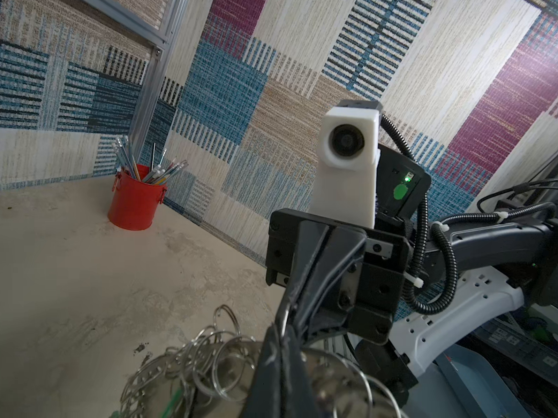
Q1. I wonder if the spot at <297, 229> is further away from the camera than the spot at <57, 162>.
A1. nope

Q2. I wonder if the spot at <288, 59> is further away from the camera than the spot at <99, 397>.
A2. yep

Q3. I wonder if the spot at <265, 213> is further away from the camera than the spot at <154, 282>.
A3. yep

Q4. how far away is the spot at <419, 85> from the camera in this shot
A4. around 21.9 in

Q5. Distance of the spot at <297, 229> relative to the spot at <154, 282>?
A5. around 15.3 in

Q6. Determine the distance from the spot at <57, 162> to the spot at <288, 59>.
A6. around 23.9 in

